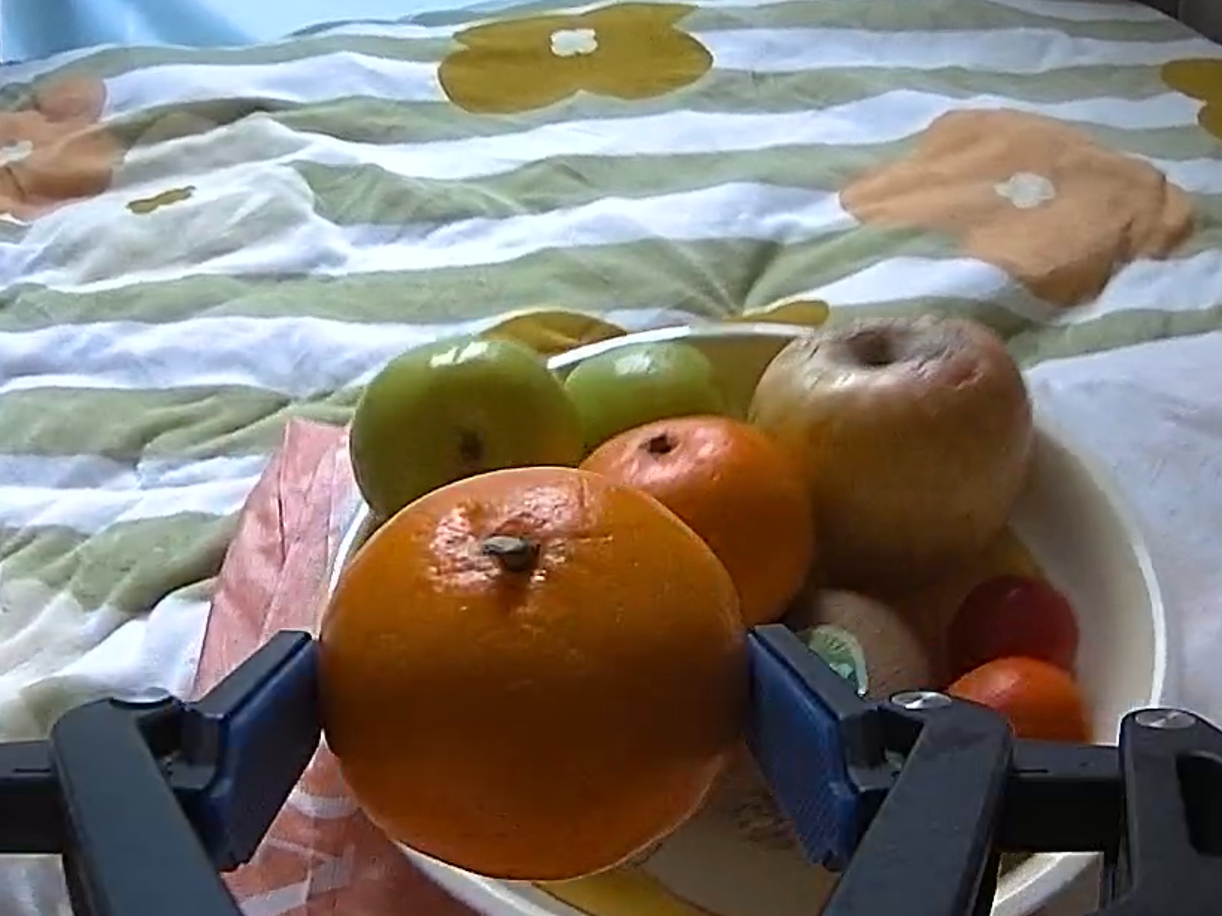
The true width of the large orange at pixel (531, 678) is 5.1cm.
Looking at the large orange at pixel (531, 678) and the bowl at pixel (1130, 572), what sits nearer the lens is the large orange.
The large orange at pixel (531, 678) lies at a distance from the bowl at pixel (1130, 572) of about 18.0cm.
